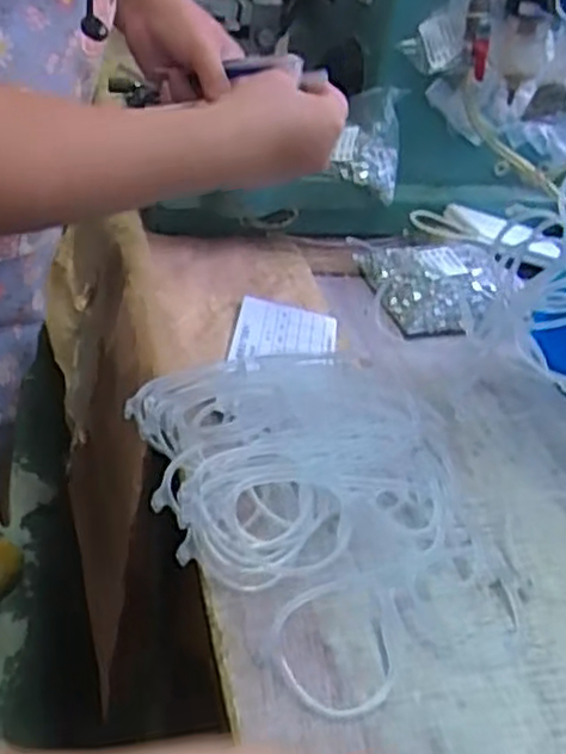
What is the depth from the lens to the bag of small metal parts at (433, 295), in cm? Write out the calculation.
Opposite edges: (362, 277), (511, 274)
Physical size across the line of sight ≈ 12.0 cm
Apparent size = √((511 − 362)² + (277 − 274)²) = 149 px
Focal length ≈ 810 px
Distance = focal length × physical size ÷ apparent size = 810 × 12.0 ÷ 149 = 65.2 cm
